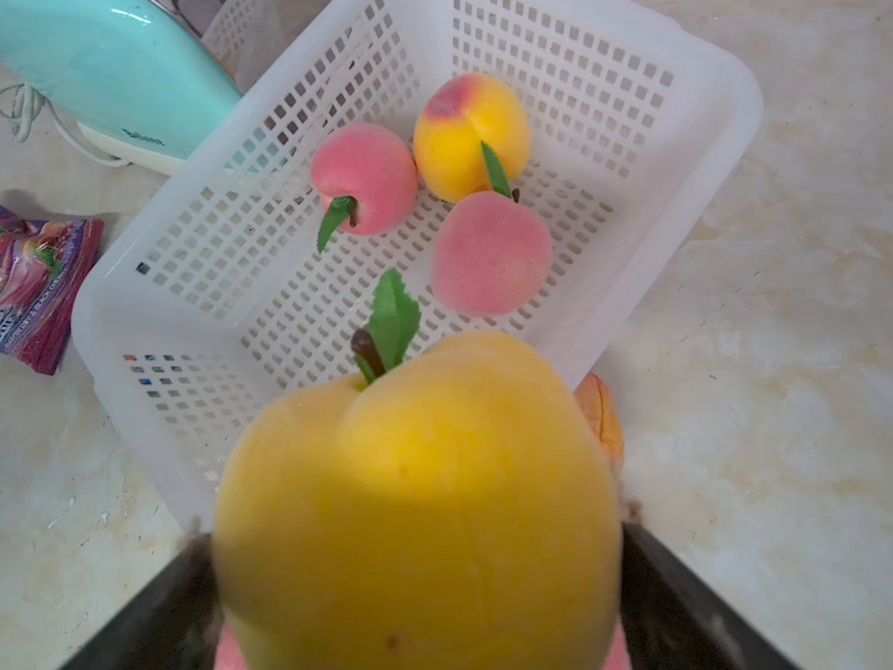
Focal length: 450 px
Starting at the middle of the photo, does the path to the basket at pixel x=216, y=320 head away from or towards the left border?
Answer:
Towards
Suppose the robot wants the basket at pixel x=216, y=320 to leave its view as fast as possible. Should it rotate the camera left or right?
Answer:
Right
